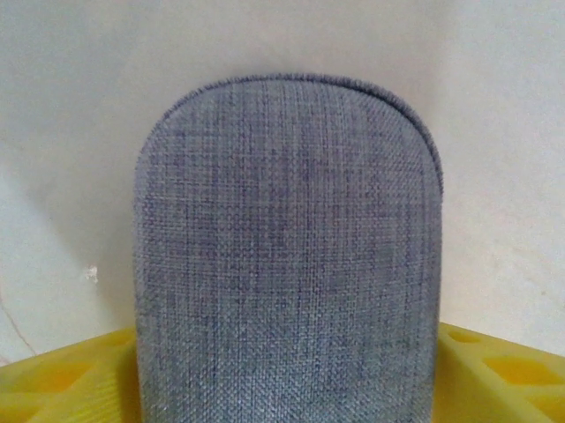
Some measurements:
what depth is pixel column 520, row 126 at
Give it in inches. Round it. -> 3 in.
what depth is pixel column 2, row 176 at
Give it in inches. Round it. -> 3 in.
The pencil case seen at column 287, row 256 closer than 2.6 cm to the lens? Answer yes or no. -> No.
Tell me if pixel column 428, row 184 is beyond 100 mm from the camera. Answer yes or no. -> No.
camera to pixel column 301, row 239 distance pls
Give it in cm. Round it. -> 6 cm.
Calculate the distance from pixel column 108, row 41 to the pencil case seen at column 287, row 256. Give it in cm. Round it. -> 6 cm.
